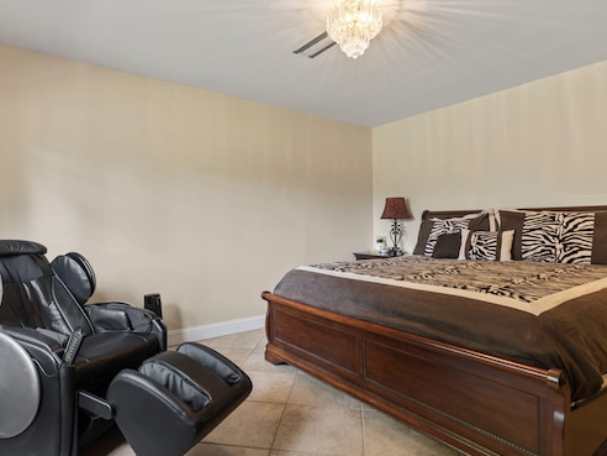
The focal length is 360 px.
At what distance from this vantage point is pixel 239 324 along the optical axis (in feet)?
11.9

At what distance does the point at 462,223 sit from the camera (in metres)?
3.49

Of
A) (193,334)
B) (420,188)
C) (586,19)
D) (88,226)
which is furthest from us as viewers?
(420,188)

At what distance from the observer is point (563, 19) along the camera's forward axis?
2301mm

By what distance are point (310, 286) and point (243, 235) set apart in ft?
4.58

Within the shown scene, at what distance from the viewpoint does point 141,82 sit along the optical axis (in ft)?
10.0

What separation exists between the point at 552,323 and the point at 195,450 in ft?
5.66

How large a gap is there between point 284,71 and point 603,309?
104 inches

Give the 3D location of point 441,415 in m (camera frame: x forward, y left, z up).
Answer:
(1.71, -0.65, -0.89)

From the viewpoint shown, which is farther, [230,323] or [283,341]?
[230,323]

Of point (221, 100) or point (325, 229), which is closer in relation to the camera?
point (221, 100)

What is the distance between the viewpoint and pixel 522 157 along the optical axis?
11.3ft

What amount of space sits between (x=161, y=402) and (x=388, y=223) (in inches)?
148

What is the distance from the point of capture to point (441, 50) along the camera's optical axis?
2684 mm

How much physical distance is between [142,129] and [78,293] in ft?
5.08

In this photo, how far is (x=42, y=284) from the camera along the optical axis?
2.13 m

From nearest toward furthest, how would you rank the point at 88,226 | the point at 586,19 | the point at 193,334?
the point at 586,19
the point at 88,226
the point at 193,334

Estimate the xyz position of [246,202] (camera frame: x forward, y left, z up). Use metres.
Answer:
(3.68, 0.60, 0.27)

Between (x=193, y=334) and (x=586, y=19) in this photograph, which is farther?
(x=193, y=334)

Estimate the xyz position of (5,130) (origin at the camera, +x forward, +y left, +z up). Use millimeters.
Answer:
(2482, 2145, 702)

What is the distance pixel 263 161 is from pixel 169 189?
41.8 inches

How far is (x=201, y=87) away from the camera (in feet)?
10.9

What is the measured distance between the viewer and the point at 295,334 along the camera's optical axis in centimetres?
259
